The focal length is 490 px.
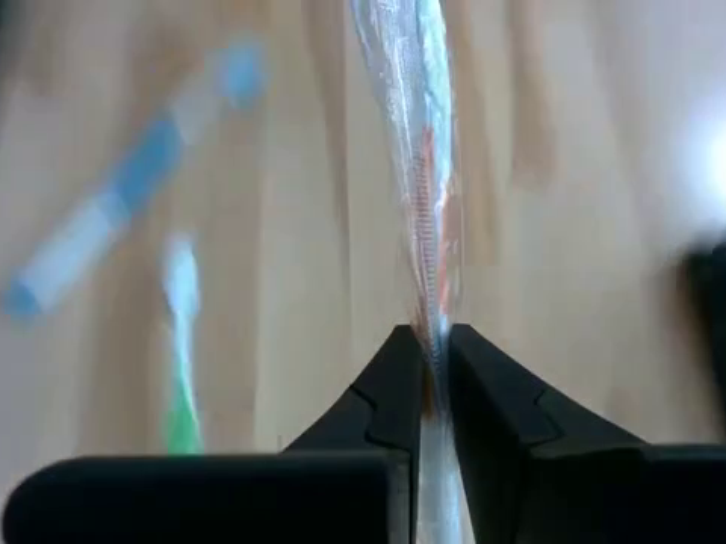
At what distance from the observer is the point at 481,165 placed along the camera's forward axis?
293 mm

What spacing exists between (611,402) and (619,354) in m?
0.03

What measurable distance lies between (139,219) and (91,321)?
5.5cm

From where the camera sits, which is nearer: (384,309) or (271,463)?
(271,463)

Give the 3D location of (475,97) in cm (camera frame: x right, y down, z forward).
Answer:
(7.3, -11.2, 31.0)

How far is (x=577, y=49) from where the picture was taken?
0.34 metres

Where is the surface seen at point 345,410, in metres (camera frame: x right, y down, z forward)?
(-0.002, 0.019, 0.069)

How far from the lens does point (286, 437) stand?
0.23 meters

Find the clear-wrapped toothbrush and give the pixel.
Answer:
[428,325]

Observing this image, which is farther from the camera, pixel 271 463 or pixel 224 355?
pixel 224 355

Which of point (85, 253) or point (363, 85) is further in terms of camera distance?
point (363, 85)

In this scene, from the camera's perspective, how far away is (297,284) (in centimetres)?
25.5

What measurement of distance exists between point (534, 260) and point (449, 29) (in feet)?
0.56

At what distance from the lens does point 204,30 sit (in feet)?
0.99

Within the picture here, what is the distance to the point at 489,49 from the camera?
325 millimetres

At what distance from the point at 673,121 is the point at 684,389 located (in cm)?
18.5

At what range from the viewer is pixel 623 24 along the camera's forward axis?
0.35 metres

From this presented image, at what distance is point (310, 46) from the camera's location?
1.008ft
